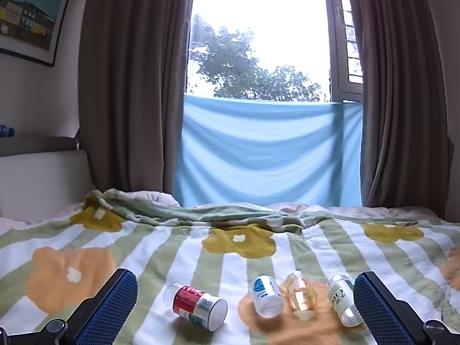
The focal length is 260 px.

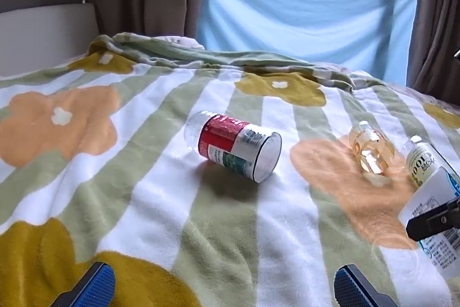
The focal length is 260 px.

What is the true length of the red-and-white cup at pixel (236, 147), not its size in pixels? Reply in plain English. Somewhere around 13.8 cm.
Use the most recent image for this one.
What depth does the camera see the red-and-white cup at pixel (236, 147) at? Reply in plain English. Close to 30.8 cm.
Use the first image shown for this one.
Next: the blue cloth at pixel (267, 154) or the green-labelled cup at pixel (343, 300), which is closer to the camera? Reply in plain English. Going with the green-labelled cup.
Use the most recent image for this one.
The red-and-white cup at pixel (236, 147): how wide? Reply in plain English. Something like 6.3 cm.
